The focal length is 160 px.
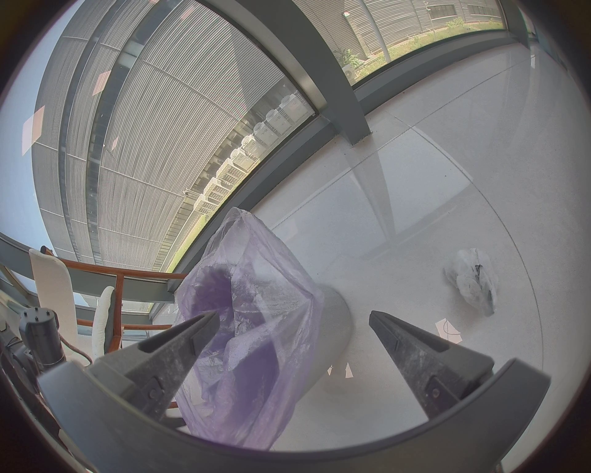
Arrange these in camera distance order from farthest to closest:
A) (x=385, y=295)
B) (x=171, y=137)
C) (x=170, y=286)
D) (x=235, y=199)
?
(x=170, y=286), (x=235, y=199), (x=171, y=137), (x=385, y=295)

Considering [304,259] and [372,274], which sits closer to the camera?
[372,274]

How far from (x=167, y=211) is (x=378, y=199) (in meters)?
0.748

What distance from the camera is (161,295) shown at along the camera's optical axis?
0.883 meters

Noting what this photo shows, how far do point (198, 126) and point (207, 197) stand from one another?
280mm

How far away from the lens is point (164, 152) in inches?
14.65

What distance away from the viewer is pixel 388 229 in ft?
0.933

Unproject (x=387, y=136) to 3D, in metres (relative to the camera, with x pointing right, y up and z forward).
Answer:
(0.225, 0.244, 0.313)

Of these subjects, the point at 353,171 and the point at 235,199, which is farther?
the point at 235,199

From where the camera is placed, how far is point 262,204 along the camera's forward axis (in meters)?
0.537

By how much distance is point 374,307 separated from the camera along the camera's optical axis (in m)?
0.270

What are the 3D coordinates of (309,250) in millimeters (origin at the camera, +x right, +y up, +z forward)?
(36, -31, 386)

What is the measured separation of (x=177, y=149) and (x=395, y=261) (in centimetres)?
64.1

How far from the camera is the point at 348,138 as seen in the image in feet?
1.138

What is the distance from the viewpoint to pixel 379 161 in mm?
318

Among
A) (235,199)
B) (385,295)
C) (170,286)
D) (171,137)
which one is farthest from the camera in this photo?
(170,286)

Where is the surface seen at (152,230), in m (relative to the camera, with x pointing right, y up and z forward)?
(-0.674, 0.031, 0.602)

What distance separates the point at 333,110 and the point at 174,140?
44.6 centimetres

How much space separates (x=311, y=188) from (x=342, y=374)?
0.453 metres

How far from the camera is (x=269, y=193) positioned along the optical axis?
527 mm

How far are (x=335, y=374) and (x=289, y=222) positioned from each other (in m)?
0.393

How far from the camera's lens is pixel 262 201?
540 millimetres

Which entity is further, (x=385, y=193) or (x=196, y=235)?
(x=196, y=235)
